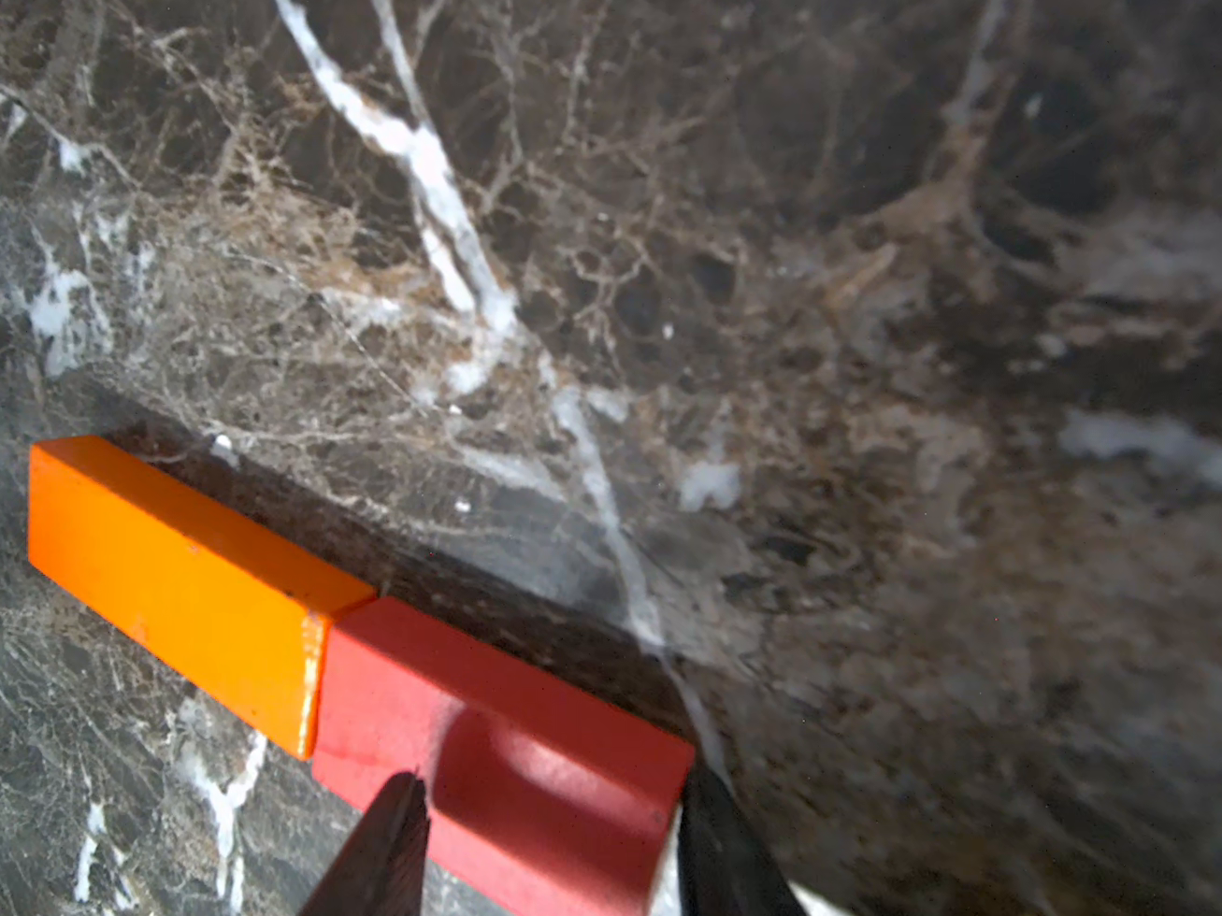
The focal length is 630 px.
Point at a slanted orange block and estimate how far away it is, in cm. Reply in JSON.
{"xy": [230, 603], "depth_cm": 11.7}
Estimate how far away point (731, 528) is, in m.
0.089
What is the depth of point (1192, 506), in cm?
6.7
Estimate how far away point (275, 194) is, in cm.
11.8
